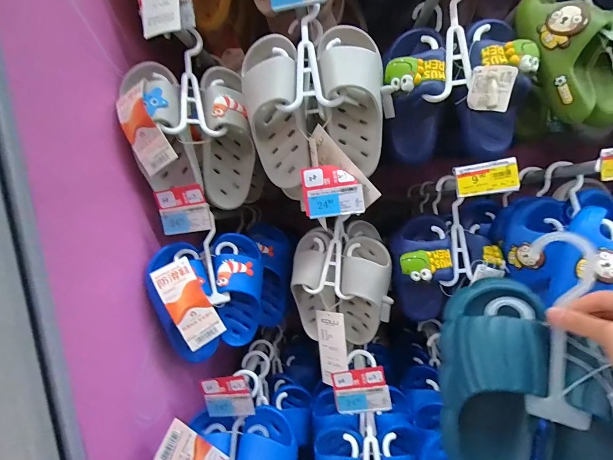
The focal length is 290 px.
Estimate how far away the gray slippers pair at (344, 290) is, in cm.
55.7
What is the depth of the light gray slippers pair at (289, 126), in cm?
44.5
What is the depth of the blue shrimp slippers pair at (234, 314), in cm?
50.5
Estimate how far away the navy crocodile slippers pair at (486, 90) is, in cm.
41.7
